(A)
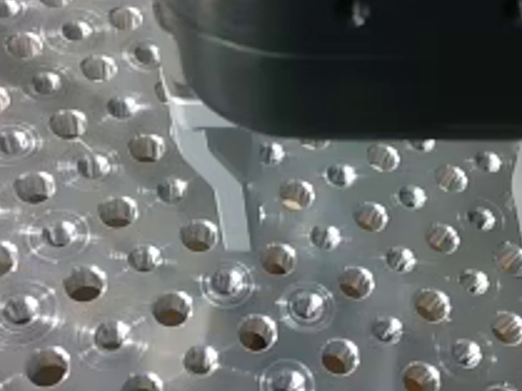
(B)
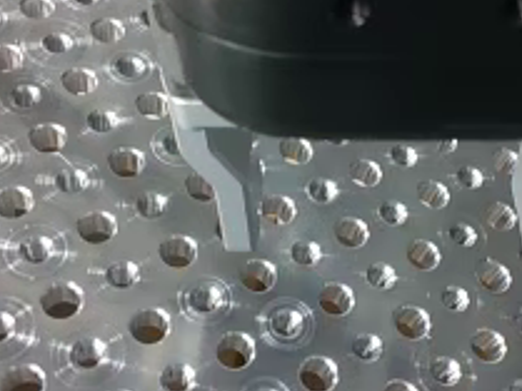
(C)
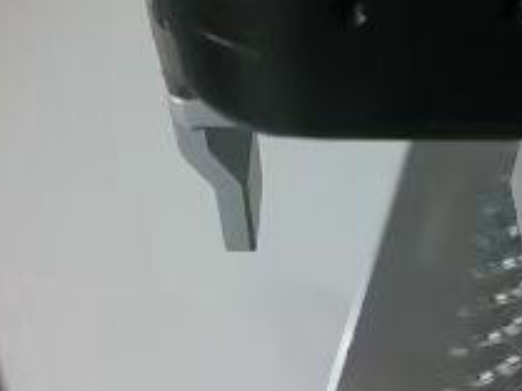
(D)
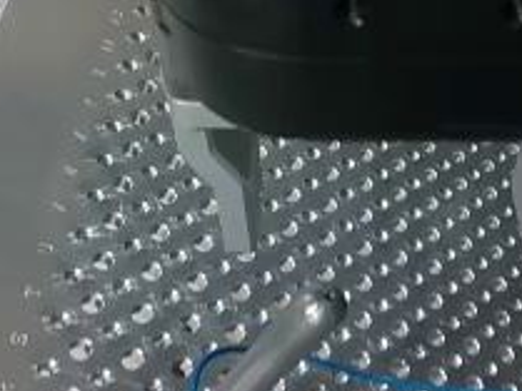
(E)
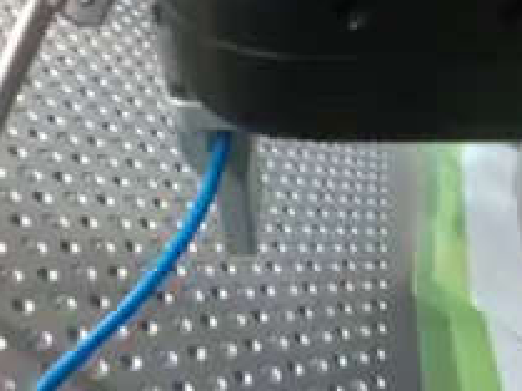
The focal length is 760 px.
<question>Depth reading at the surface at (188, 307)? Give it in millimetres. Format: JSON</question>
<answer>{"result_mm": 303}</answer>
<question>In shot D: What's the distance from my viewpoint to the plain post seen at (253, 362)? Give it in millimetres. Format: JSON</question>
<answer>{"result_mm": 195}</answer>
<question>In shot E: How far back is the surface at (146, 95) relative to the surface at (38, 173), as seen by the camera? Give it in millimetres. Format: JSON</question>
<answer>{"result_mm": 109}</answer>
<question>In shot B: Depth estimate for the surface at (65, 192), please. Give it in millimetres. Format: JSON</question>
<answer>{"result_mm": 191}</answer>
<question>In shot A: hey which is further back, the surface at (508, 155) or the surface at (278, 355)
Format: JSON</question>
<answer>{"result": "surface at (508, 155)"}</answer>
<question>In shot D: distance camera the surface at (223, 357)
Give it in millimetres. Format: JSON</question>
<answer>{"result_mm": 322}</answer>
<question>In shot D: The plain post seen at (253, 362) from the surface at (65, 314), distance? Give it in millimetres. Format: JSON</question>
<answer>{"result_mm": 138}</answer>
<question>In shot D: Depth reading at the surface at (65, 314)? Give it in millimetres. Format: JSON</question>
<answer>{"result_mm": 310}</answer>
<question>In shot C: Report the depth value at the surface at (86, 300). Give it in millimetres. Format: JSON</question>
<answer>{"result_mm": 374}</answer>
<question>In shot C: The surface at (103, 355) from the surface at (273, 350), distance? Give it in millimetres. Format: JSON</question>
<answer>{"result_mm": 77}</answer>
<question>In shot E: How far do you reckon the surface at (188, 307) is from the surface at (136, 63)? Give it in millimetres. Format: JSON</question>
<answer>{"result_mm": 204}</answer>
